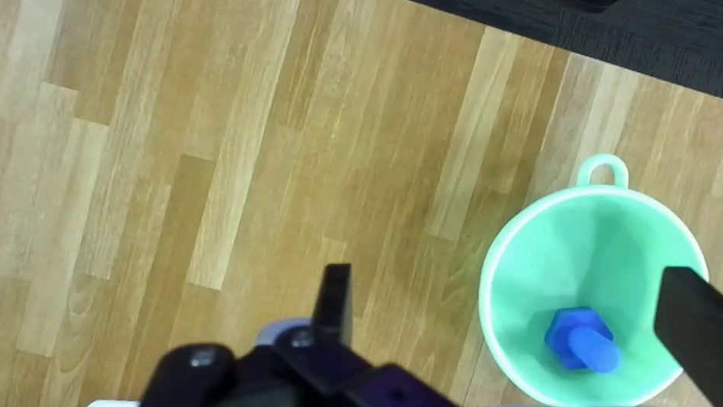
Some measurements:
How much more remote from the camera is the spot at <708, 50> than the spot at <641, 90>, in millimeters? It's 723 mm deeper.
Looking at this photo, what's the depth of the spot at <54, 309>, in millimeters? Depth: 440 mm.
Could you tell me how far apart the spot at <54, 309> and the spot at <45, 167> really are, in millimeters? roughly 106 mm
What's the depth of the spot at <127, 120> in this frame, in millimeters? The depth is 430 mm.
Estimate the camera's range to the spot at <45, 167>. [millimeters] 434 mm or so.
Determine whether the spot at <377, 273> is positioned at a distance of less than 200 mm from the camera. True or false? false
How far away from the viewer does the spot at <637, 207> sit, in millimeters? The spot at <637, 207> sits about 381 mm away.
